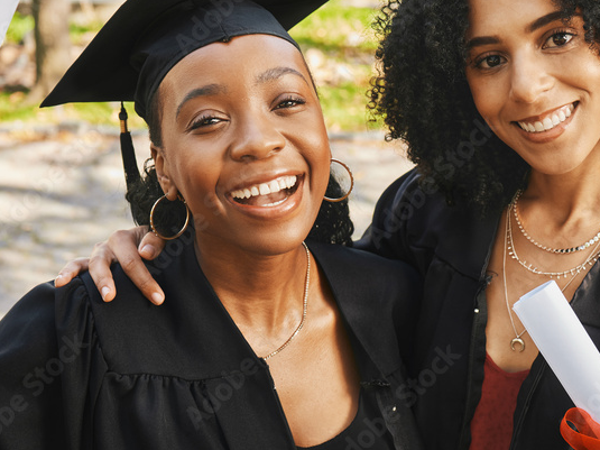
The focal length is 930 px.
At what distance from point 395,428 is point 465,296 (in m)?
0.38

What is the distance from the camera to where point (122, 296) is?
217 cm

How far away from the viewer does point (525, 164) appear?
2541mm

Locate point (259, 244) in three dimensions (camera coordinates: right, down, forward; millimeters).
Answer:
(-88, 42, 2047)

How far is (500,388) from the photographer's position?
2211mm

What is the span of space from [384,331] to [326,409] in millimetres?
264

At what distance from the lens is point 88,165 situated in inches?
311

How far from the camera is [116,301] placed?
2.16 m

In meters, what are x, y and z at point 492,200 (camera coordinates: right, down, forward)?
(0.51, -0.07, 2.48)

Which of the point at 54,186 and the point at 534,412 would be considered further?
the point at 54,186

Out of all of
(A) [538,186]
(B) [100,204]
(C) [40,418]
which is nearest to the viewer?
(C) [40,418]

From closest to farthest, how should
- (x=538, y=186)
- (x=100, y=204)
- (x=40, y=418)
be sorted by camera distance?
(x=40, y=418) < (x=538, y=186) < (x=100, y=204)

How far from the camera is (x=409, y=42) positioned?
2520 mm

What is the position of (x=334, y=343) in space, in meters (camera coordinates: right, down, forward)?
(0.09, 0.30, 2.34)

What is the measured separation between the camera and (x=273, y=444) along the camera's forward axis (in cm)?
208

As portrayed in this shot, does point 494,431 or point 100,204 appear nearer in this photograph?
point 494,431

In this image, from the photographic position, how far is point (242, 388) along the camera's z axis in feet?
6.98

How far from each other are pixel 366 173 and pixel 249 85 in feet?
18.8

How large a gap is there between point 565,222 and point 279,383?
32.0 inches

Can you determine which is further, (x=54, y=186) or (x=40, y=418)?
(x=54, y=186)

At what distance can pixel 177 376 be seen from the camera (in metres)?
2.11

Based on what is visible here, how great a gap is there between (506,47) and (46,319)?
1205 millimetres

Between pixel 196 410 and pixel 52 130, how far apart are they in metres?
6.75
